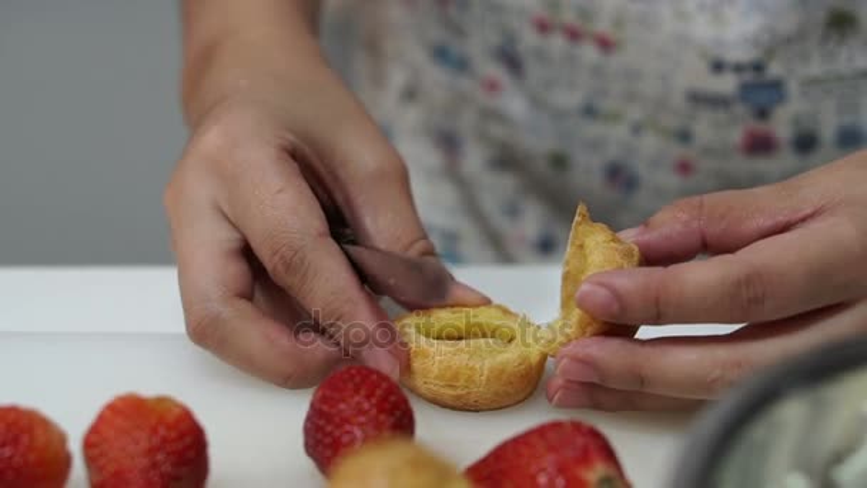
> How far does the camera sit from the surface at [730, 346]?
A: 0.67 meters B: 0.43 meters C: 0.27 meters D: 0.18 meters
B
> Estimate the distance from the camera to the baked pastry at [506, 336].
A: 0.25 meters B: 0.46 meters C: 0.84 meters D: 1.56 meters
B
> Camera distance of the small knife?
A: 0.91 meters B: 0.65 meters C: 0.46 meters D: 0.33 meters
C
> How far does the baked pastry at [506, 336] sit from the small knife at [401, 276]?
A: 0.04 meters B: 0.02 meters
A
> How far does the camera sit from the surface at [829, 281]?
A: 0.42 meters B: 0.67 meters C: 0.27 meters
A
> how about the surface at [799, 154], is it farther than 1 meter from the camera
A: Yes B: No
B
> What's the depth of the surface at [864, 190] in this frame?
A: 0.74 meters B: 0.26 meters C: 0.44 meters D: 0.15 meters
C
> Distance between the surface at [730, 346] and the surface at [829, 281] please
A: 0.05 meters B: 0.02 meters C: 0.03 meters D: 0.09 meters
C
